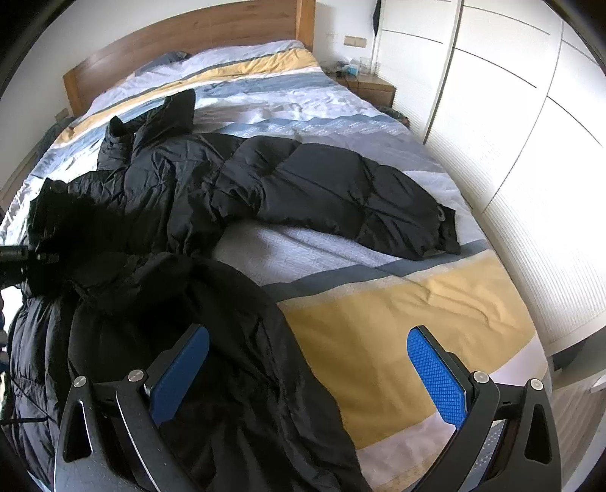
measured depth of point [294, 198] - 27 centimeters
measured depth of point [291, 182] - 28 centimeters
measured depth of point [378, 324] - 24 centimeters
